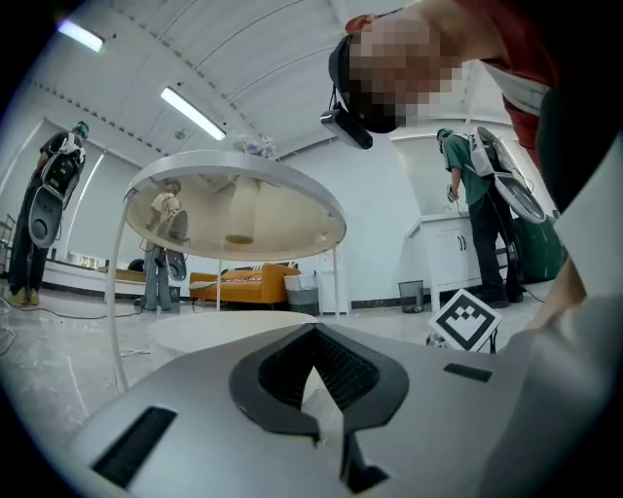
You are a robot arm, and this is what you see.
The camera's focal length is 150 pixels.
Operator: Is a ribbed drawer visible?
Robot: No.
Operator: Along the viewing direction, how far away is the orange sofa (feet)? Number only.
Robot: 4.9
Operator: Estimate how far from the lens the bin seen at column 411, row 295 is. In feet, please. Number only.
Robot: 3.6
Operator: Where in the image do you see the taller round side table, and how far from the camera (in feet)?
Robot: column 234, row 204, 0.8 feet
